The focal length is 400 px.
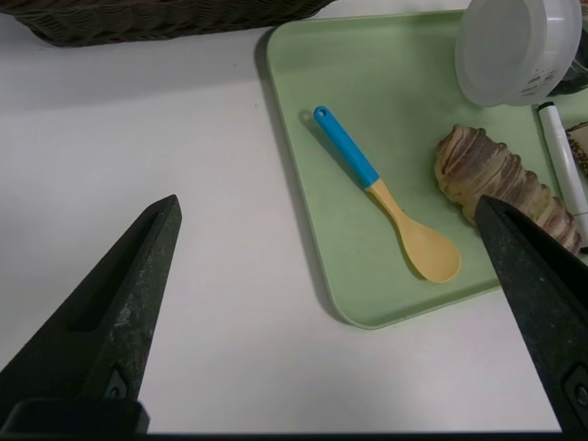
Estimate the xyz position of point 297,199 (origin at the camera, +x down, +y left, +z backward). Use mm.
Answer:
(-17, -3, -329)

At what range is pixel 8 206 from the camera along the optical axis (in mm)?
279

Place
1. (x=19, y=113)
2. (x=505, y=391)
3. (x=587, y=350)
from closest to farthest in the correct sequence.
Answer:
(x=587, y=350) < (x=19, y=113) < (x=505, y=391)

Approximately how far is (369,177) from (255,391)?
191 millimetres

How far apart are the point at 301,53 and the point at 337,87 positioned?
0.045 metres

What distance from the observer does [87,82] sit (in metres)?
0.307

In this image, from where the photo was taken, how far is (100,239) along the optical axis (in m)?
0.289

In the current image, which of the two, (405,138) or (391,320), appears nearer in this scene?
(391,320)

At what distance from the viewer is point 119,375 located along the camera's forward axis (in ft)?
0.256

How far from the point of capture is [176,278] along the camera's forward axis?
0.971 feet

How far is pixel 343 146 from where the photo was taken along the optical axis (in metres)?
0.328

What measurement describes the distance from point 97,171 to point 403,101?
27.1cm

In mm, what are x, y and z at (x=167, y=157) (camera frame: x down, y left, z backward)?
(-50, 100, -311)

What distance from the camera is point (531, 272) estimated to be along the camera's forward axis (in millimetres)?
94

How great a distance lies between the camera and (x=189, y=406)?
0.925 ft

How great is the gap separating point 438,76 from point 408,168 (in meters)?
0.104

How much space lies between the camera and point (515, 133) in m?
0.390

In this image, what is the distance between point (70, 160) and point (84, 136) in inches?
0.86

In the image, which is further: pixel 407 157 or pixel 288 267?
pixel 407 157

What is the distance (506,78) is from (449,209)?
0.119m

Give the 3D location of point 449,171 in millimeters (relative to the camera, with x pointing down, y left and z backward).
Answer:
(-42, -133, -337)

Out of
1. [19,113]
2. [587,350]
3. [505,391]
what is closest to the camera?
[587,350]
